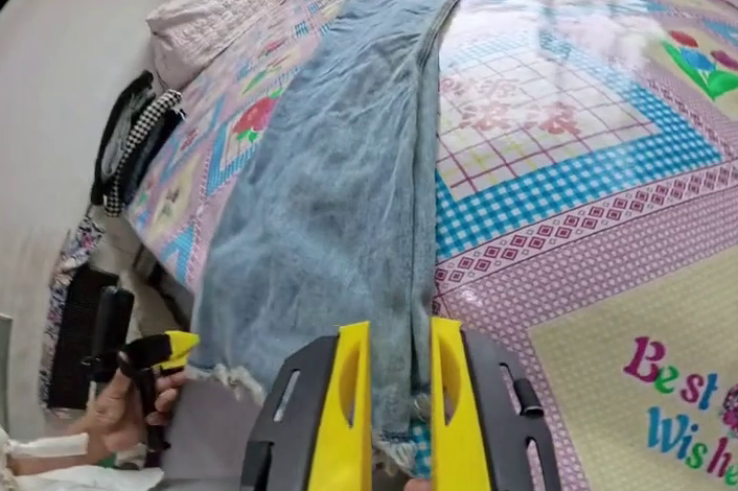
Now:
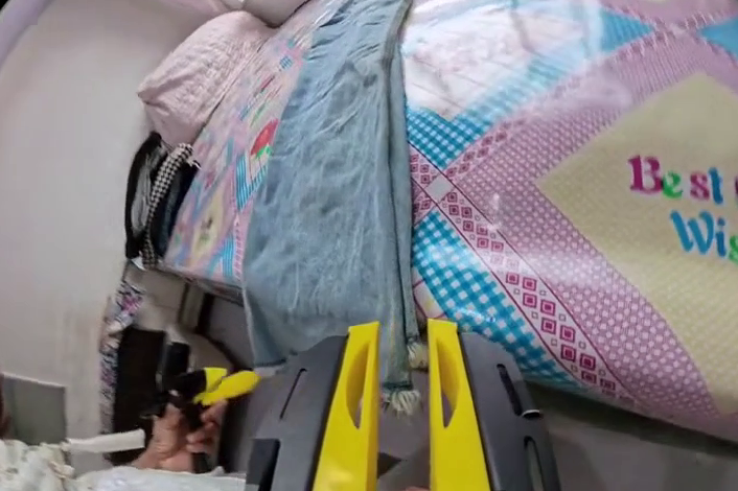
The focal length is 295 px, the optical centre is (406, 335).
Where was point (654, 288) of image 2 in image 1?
[602, 479]
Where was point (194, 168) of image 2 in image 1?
[179, 117]
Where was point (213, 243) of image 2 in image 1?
[173, 225]
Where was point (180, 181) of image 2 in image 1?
[161, 127]
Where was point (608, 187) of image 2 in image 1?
[603, 361]
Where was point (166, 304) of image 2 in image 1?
[124, 248]
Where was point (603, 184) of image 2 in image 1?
[598, 356]
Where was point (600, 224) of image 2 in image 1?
[578, 399]
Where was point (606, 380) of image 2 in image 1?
out of view
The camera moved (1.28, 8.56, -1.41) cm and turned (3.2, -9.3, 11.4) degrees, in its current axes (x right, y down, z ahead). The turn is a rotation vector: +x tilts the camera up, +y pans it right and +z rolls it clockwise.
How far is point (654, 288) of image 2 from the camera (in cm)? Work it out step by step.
In image 1: (602, 479)
Lens distortion: too large to triangulate
Estimated depth ~ 12.0 cm
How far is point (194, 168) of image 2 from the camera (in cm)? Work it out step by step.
In image 1: (179, 117)
Lens distortion: too large to triangulate
Estimated depth ~ 86.4 cm
